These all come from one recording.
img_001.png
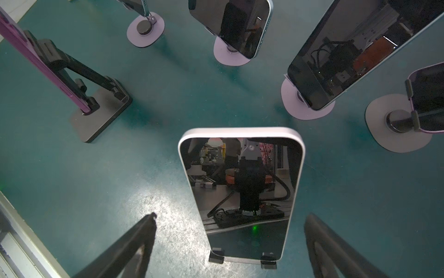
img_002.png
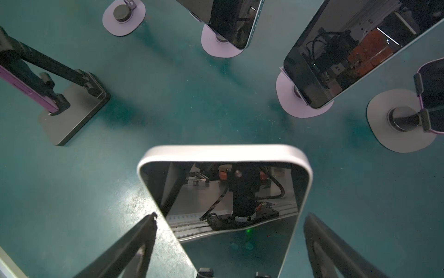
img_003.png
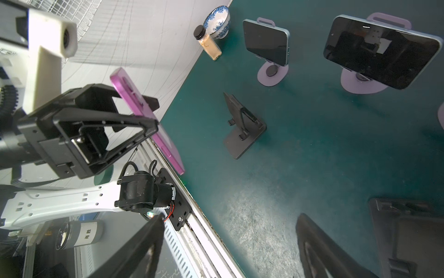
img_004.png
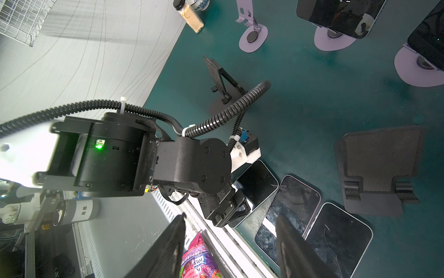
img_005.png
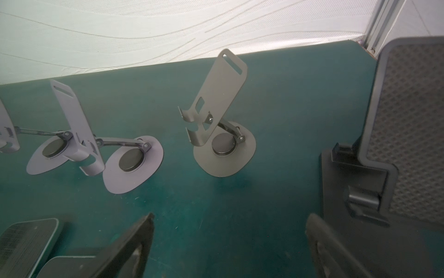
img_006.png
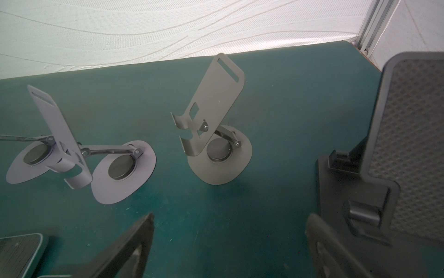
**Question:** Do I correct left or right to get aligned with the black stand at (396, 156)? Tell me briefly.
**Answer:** Going by the photo, right.

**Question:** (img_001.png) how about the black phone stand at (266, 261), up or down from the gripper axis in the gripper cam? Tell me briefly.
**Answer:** Needs to go down.

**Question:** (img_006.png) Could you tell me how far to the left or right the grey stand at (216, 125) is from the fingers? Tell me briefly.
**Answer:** About 1.0 centimetres to the left, I think.

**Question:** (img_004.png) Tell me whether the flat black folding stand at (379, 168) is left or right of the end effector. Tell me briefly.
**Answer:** Confirmed: right.

